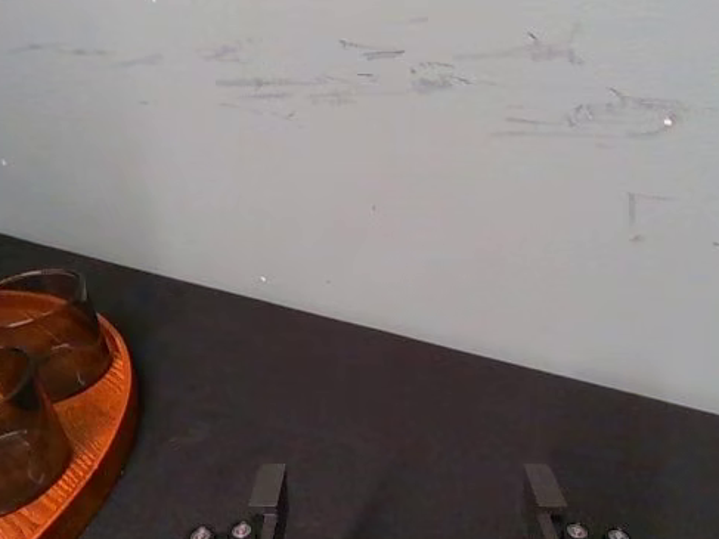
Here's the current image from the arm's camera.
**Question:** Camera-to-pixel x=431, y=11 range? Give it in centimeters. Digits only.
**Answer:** 32

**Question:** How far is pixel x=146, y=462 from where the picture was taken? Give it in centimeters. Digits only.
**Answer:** 32

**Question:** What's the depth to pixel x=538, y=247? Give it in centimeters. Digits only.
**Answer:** 34

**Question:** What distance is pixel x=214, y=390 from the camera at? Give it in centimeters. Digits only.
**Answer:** 37

